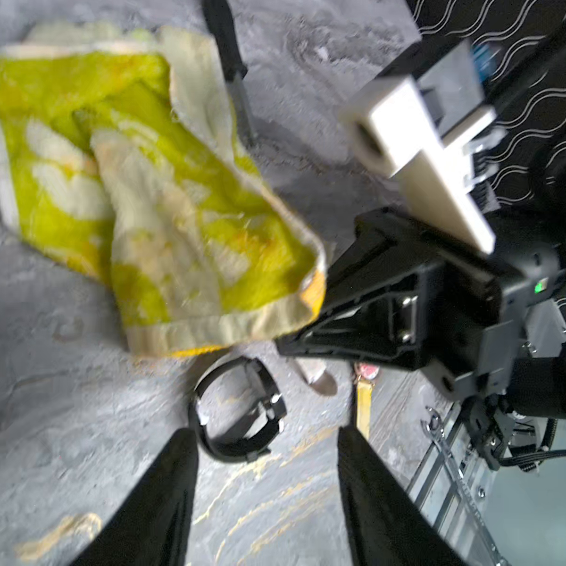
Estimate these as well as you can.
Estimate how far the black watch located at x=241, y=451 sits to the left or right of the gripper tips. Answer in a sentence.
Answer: In the left-right direction, the black watch is displaced from the claw by 0.018 metres to the left.
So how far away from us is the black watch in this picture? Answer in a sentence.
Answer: The z-distance from the camera to the black watch is 0.193 metres.
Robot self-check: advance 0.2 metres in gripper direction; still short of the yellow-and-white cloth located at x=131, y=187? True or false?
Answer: False.
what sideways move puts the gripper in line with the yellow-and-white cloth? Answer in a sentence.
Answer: Lining my fingers up with the yellow-and-white cloth takes a sideways move of 0.081 metres to the left.
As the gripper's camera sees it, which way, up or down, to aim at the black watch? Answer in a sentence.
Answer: For pointing at the black watch, the required shift in the wrist image is down.
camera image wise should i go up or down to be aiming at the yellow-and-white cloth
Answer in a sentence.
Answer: For the jaws to point directly at the yellow-and-white cloth, the camera frame direction is up.
